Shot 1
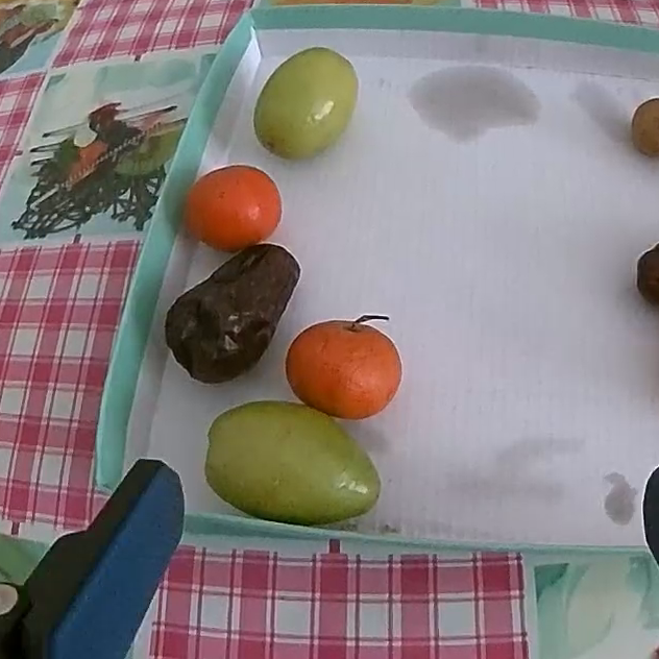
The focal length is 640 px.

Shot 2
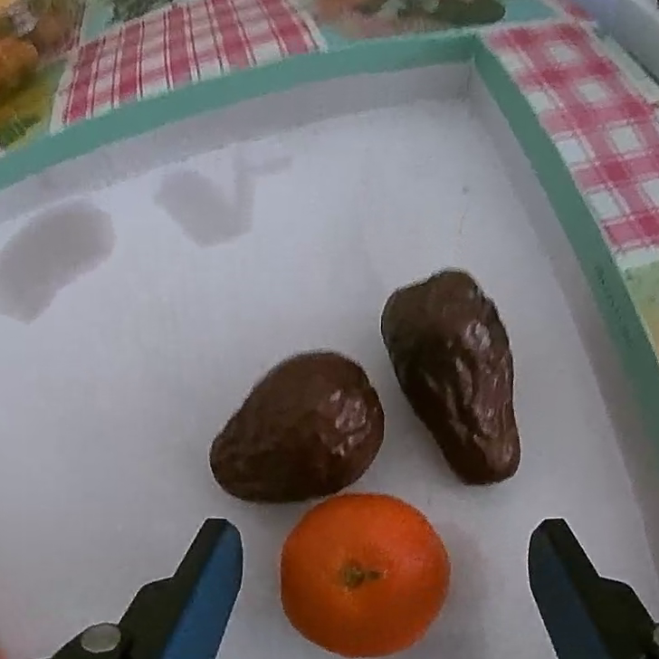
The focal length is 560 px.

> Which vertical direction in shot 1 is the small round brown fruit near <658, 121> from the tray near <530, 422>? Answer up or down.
up
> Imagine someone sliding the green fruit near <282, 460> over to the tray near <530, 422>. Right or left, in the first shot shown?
right
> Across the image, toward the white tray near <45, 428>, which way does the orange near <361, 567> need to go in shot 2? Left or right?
left
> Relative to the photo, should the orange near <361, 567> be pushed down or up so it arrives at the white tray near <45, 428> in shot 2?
up
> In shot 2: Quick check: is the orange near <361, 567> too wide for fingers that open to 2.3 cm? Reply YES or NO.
YES.
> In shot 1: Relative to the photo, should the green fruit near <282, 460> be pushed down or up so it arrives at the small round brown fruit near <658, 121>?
up
